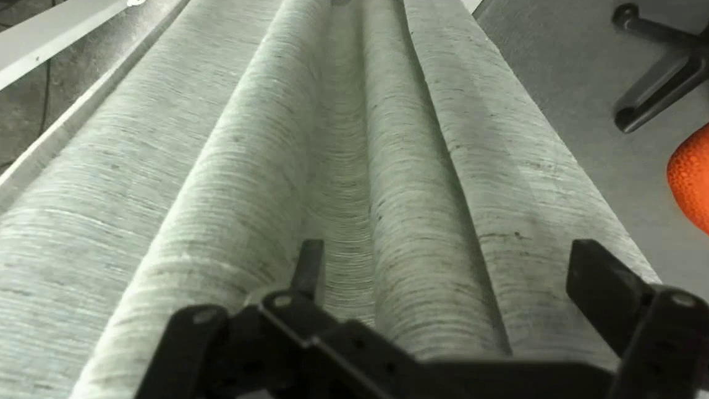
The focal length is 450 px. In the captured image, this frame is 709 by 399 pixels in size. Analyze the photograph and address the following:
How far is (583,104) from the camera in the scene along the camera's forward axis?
1393mm

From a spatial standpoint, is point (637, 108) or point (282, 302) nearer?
point (282, 302)

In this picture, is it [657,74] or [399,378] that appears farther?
[657,74]

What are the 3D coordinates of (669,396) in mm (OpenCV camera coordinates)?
(53, 33, 76)

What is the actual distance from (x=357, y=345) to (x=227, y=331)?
35 millimetres

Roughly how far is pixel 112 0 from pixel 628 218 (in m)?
1.734

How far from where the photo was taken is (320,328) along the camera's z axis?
101 millimetres

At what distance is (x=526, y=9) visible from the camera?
1240 mm

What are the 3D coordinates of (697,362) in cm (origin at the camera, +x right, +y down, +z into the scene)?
(6.6, 3.1, 8.6)

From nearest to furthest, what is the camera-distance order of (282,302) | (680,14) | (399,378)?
(399,378) < (282,302) < (680,14)

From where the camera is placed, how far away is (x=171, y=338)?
100 mm

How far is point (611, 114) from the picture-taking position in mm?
1411

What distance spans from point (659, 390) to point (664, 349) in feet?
0.053

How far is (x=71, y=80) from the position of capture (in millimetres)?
1363

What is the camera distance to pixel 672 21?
1.256m

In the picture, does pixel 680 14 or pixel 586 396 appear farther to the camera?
pixel 680 14

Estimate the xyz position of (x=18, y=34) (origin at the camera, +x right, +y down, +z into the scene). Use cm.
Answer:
(-55.3, -27.2, 75.0)

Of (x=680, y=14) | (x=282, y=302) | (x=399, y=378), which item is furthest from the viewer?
(x=680, y=14)

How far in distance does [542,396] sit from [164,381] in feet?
0.236

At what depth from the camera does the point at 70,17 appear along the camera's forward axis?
34.85 inches

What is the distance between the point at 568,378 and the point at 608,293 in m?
0.055

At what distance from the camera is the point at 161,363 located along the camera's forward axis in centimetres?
9.2

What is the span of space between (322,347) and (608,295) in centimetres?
9.3
